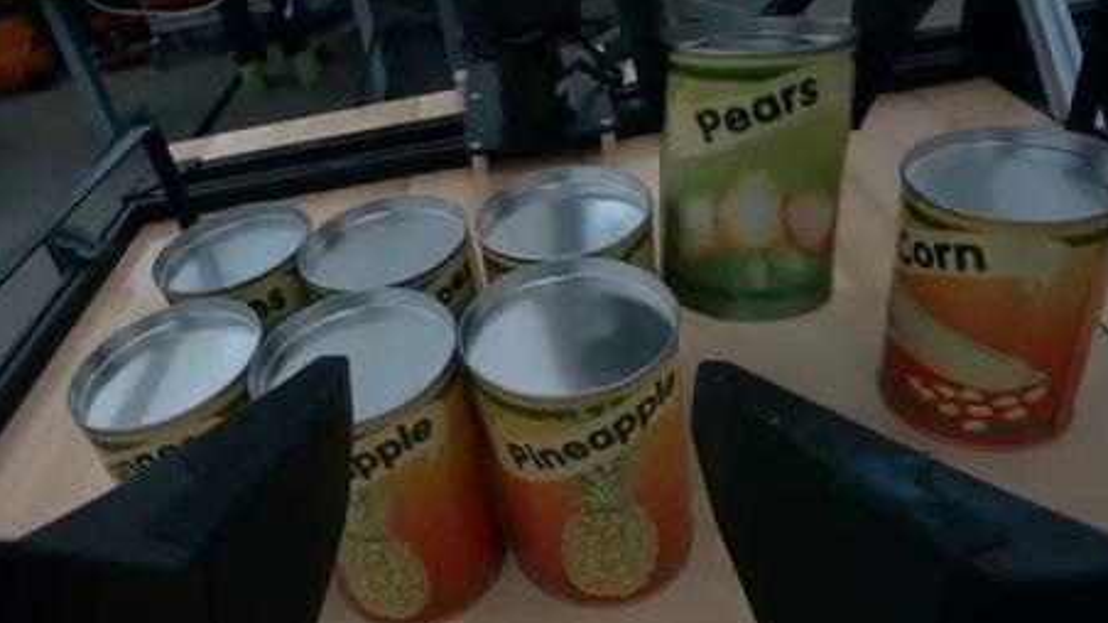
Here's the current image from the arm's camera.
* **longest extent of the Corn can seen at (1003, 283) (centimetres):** 12
